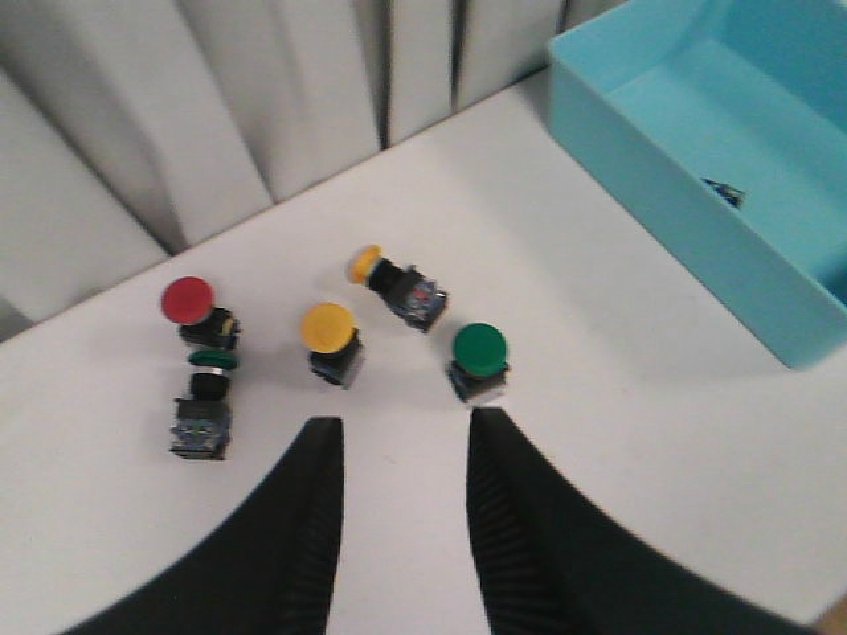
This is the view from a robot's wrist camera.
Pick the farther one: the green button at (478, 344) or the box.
box
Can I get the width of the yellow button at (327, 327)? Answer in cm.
3.8
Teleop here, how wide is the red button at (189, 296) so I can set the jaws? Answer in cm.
3.6
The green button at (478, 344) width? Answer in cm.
3.6
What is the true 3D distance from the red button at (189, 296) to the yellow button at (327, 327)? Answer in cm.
10.7
